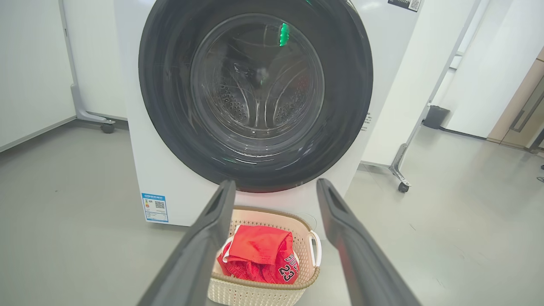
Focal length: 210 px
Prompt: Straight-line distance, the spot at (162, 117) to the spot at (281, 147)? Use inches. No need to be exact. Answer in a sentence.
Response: The direct distance between the spot at (162, 117) and the spot at (281, 147) works out to 10 inches.

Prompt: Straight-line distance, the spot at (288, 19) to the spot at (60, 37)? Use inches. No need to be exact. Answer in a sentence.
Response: The direct distance between the spot at (288, 19) and the spot at (60, 37) works out to 42 inches.

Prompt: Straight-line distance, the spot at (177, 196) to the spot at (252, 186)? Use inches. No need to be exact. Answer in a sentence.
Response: The direct distance between the spot at (177, 196) and the spot at (252, 186) works out to 9 inches.

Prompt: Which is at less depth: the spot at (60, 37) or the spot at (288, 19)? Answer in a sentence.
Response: For the spot at (60, 37) versus the spot at (288, 19), closer to the camera is the spot at (288, 19).

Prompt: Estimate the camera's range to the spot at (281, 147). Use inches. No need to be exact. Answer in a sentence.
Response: In camera coordinates, the spot at (281, 147) has a depth of 20 inches.

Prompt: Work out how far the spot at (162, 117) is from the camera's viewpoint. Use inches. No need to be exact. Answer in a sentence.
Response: The spot at (162, 117) sits 17 inches from the camera.

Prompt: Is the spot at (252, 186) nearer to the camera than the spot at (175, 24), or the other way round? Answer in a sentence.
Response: Measured from the camera, the closer of the spot at (175, 24) and the spot at (252, 186) is the spot at (175, 24).

